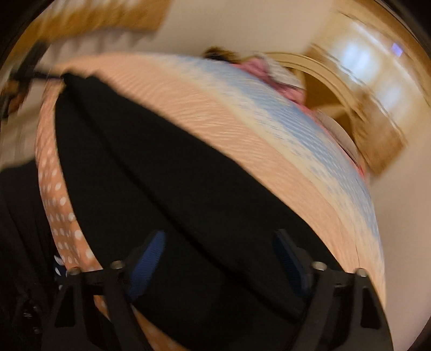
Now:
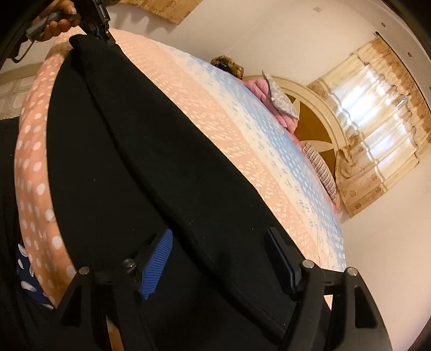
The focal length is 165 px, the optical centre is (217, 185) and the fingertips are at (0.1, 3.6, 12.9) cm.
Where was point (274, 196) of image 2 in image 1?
[283, 173]
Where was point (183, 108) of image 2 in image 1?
[172, 110]
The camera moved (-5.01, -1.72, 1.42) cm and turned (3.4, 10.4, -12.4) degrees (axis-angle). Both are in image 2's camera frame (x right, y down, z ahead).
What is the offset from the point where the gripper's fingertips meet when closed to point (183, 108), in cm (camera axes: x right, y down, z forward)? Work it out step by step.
Same point in image 1: (172, 110)
Lens distortion: large, but it mostly cancels out here
Without the rotation = (172, 110) rotated by (-3.4, -10.4, 12.4) degrees = (157, 106)
Shift in x = 157 − 183 = -26 px
Pixels from centre = 157 − 217 = -60 px
Depth = (focal length × move right − pixels from centre × move ahead) ÷ shift = (165 × (-5.01) − (-60) × 1.42) ÷ (-26) = (-826.65 − (-85.2)) ÷ (-26) = -741.45 ÷ (-26) = 28.5 cm
Right of the camera ≈ -6.3 cm
Down from the camera ≈ -14.6 cm
Offset = (right, down, depth) − fingertips = (-6.3, -14.6, 28.5) − (0.1, 3.6, 12.9) = (-6.4, -18.2, 15.6) cm
Would closing now pinch that exact spot? no
